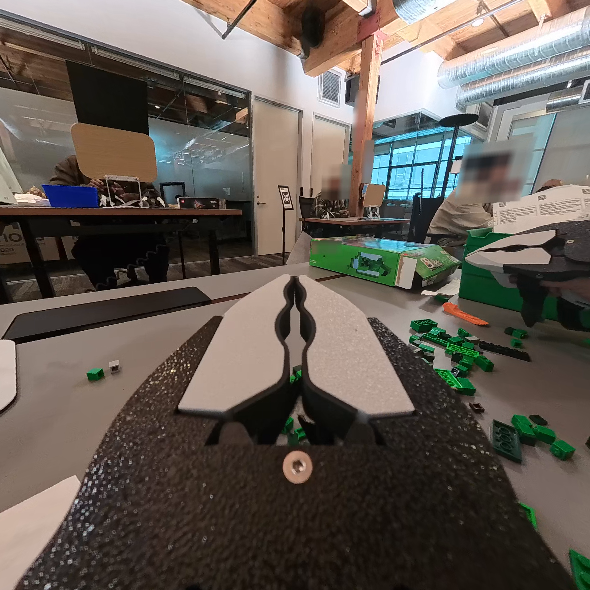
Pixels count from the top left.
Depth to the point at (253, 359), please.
8 cm
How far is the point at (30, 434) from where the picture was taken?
18 cm
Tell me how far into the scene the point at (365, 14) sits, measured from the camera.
295 cm
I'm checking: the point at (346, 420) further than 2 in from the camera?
Yep
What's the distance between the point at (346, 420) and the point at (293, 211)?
484 cm
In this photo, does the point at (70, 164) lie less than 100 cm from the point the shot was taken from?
Nope
